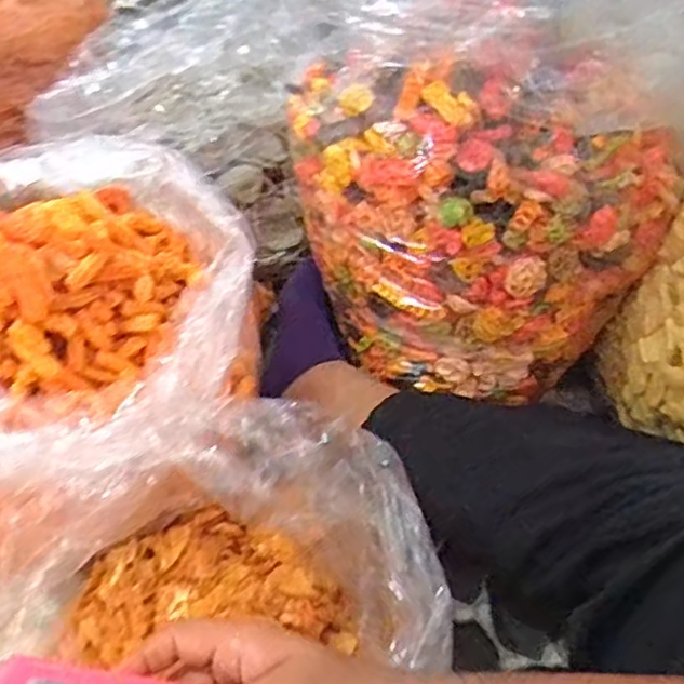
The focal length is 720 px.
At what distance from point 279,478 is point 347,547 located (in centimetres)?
8.9

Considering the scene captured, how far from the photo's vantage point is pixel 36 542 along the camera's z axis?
1.672 ft

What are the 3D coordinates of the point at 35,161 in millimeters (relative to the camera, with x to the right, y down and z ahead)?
(-314, -185, 730)

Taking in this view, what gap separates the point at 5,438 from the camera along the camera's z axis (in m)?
0.529

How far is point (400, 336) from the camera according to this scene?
29.83 inches

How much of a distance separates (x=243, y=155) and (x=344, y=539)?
506mm

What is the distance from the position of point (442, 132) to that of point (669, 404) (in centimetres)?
32.8

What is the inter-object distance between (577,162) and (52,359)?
18.65 inches

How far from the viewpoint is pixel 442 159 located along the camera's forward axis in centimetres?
59.1

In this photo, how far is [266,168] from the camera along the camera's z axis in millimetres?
882

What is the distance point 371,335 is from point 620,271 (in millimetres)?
265

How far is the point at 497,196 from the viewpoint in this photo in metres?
0.604

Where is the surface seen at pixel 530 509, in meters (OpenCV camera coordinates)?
(0.165, 0.147, 0.633)

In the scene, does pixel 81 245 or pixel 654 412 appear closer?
pixel 81 245

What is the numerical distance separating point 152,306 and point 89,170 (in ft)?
0.590

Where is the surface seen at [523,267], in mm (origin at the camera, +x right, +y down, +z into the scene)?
(164, -68, 645)

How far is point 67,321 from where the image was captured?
593 millimetres

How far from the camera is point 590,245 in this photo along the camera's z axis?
64.8 cm

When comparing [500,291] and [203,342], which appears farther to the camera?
[500,291]

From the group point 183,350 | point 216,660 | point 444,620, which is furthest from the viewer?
point 183,350

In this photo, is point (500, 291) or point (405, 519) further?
point (500, 291)

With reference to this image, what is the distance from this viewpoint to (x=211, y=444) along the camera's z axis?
508mm

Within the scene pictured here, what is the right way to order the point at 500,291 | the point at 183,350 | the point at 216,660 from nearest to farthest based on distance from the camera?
the point at 216,660 → the point at 183,350 → the point at 500,291
